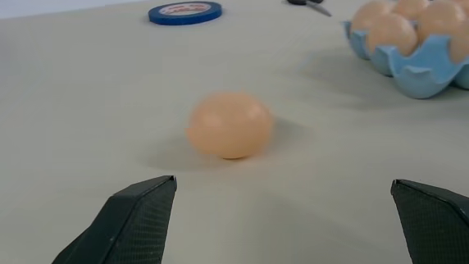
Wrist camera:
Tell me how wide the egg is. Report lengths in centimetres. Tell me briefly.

The real width of the egg is roughly 5.2 cm.

